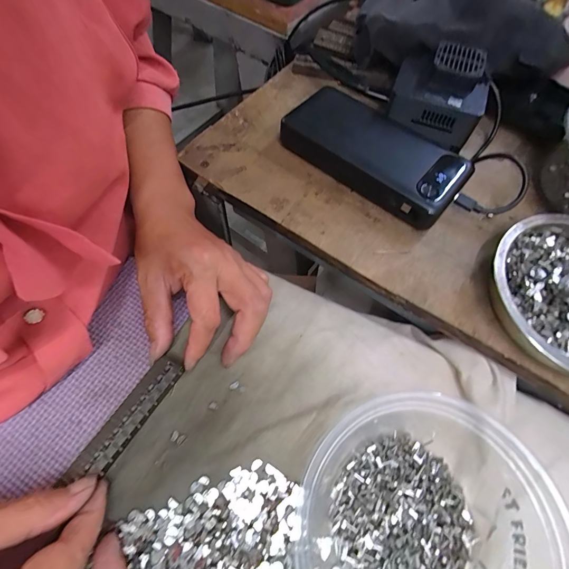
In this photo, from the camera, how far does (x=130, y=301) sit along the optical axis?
26.4 cm

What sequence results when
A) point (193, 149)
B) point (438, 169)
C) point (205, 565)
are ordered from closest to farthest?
1. point (205, 565)
2. point (438, 169)
3. point (193, 149)

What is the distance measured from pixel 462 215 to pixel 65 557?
0.336 meters

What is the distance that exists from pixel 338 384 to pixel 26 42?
10.15 inches

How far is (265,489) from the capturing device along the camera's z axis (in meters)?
0.208

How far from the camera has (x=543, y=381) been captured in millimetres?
226

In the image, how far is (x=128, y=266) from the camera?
0.276 m

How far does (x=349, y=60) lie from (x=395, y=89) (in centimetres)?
9.8

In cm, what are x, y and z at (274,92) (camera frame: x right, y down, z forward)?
(-1.1, -19.7, 34.3)

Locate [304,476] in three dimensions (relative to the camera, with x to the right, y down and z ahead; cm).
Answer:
(1.3, 12.0, 20.9)

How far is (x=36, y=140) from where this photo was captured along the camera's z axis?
169 mm

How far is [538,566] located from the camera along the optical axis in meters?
0.207

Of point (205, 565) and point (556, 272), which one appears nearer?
point (205, 565)

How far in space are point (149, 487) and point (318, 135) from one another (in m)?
0.286

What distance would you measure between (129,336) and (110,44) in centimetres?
19.4

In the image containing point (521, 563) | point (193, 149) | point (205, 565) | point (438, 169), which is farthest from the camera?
point (193, 149)

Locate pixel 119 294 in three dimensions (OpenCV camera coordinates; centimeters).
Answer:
(-13.1, 0.8, 26.5)

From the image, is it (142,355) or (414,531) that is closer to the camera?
(414,531)

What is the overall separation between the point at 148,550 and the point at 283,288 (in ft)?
0.621

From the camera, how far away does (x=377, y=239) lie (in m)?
0.268

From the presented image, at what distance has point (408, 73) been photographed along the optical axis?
0.297 m

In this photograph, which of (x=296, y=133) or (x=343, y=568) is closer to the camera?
(x=343, y=568)

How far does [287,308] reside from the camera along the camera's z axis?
26.8 centimetres
